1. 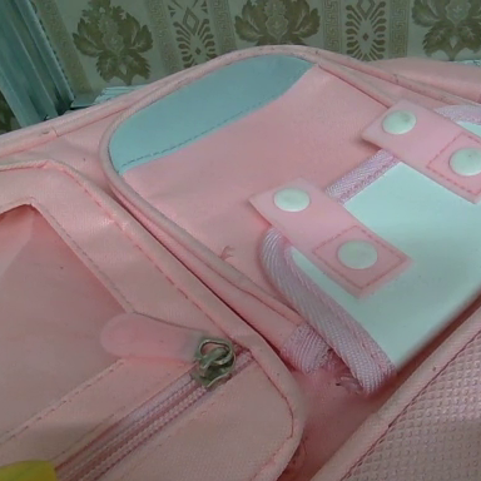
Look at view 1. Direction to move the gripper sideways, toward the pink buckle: right.
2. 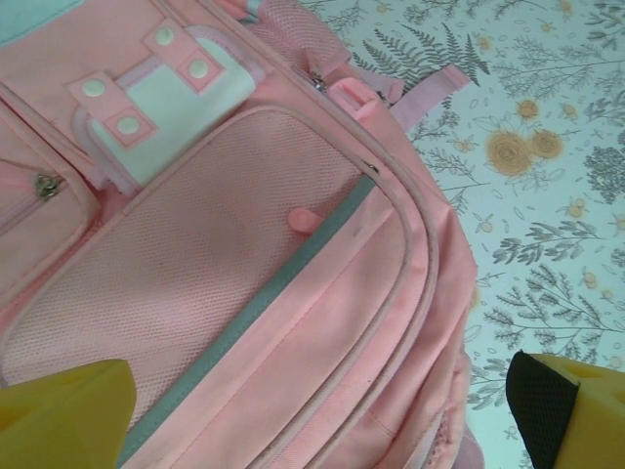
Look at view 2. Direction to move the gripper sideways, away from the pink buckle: right.
